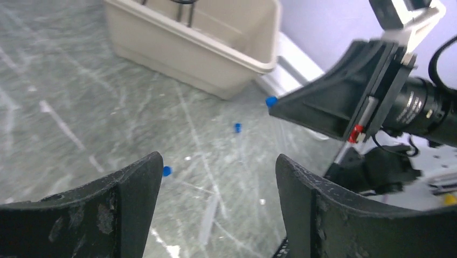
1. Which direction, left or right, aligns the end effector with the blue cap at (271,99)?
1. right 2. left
1.
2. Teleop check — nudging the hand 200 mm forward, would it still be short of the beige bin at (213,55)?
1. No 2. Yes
2.
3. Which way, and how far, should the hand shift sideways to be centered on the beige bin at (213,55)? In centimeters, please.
Left by 1.8 cm
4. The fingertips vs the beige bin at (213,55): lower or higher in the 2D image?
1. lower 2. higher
1.
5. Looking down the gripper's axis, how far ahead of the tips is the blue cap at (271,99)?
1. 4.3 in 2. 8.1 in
1.
